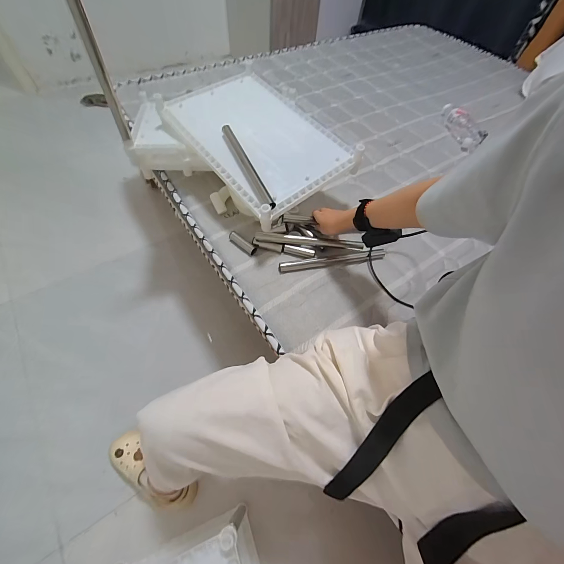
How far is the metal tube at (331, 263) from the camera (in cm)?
65.6
